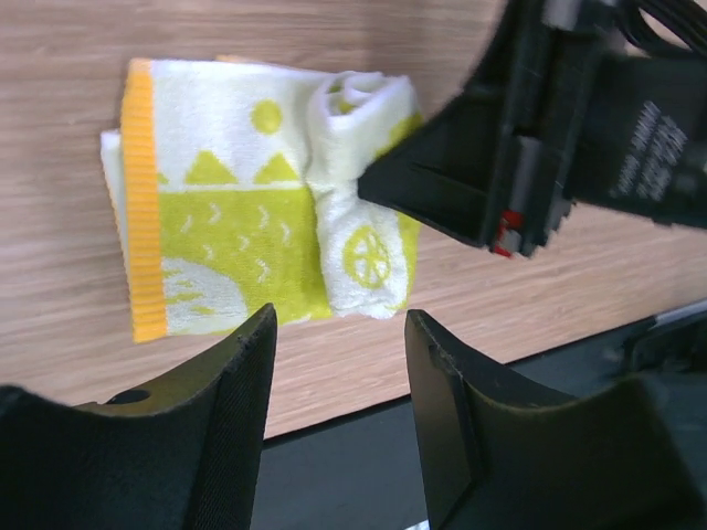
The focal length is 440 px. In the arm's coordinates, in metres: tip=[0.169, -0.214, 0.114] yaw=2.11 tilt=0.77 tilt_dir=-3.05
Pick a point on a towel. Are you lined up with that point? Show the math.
Towel: pixel (234, 159)
Spot straight below the gripper: (282, 272)
Error right in the picture: about -0.020 m
Error up in the picture: about 0.058 m
Picture right, in the arm's axes = (cos(yaw), sin(yaw)) = (cos(2.11), sin(2.11)) = (-0.513, 0.858)
Picture up, in the arm's axes = (-sin(yaw), cos(yaw)) = (-0.858, -0.513)
Move = error right * picture right + error up * picture up = -0.020 * (-0.513, 0.858) + 0.058 * (-0.858, -0.513) = (-0.040, -0.047) m
New position = tip + move = (0.169, -0.214) + (-0.040, -0.047) = (0.129, -0.261) m
Distance to move = sqrt((-0.040)^2 + (-0.047)^2) = 0.062 m
Lined up (within 0.02 m)? 0.062 >= 0.02, so no
